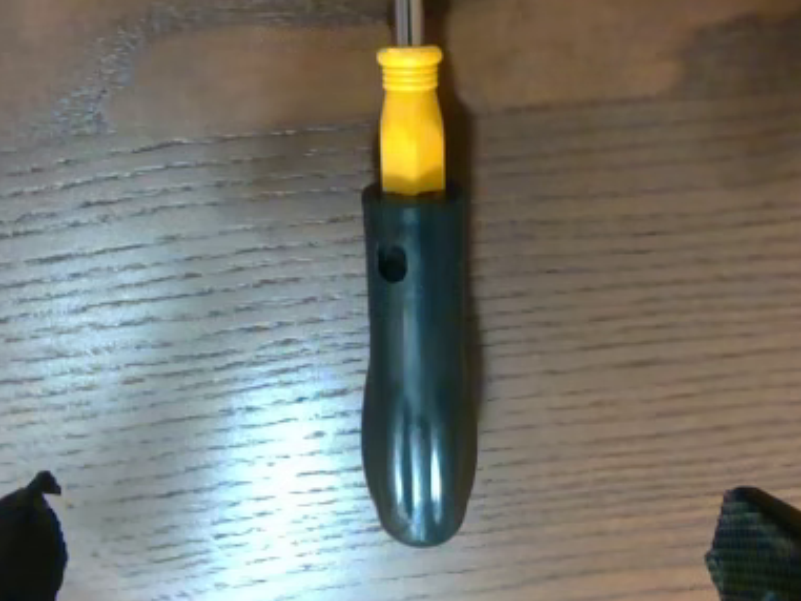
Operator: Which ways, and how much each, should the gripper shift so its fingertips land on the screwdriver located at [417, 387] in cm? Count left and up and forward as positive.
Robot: (-0.7, 0.3, 3.6)
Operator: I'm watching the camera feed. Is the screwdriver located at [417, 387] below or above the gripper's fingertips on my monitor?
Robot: above
